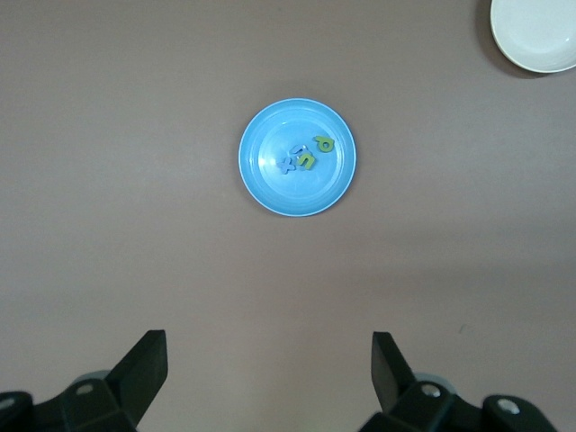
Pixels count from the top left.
**After a horizontal flip of this frame, like a selfie preview, where would the beige plate at (538, 31) appear: right or left?**
left

**Would taping a card over the right half of the image leave the beige plate at (538, 31) mostly uncovered?**
no

